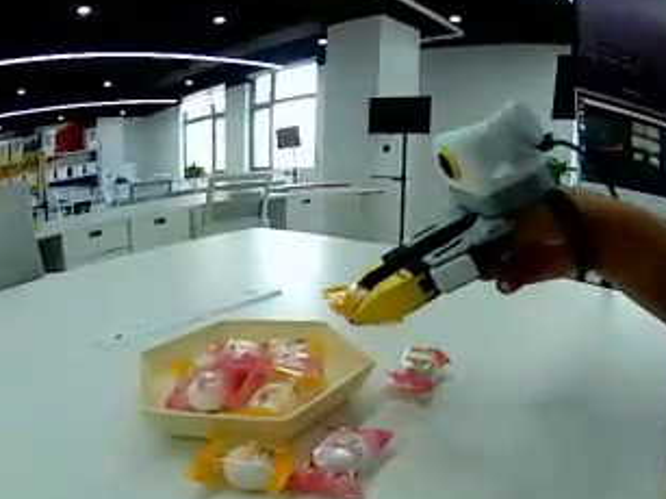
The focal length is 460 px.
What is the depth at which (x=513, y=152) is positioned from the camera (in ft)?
1.005

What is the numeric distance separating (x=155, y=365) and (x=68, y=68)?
641.8 cm

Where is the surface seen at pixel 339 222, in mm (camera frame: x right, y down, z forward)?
(50, -225, 3776)

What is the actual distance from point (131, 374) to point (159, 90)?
22.623 ft

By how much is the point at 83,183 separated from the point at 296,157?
3296 mm

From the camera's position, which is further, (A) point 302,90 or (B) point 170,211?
(A) point 302,90

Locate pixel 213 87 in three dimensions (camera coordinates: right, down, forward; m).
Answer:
(-1.764, -2.429, 6.303)

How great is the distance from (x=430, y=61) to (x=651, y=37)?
482.0 cm

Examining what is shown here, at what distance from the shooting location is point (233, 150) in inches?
247.87

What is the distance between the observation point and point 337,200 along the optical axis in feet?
12.223

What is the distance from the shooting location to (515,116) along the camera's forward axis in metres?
0.304

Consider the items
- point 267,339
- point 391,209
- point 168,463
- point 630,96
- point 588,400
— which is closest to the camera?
point 168,463

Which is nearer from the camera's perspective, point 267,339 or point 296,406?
point 296,406

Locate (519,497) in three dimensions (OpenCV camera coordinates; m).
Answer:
(0.116, 0.152, 0.238)

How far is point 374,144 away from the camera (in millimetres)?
4390

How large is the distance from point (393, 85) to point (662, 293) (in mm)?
4535

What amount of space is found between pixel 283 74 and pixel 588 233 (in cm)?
624.9

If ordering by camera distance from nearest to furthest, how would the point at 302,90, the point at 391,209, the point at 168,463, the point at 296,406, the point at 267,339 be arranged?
1. the point at 168,463
2. the point at 296,406
3. the point at 267,339
4. the point at 391,209
5. the point at 302,90

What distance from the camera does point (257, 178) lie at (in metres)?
3.038

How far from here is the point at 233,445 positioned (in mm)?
281

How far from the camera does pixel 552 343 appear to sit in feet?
1.599

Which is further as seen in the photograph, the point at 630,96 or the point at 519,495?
the point at 630,96

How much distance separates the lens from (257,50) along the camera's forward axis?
5515 millimetres
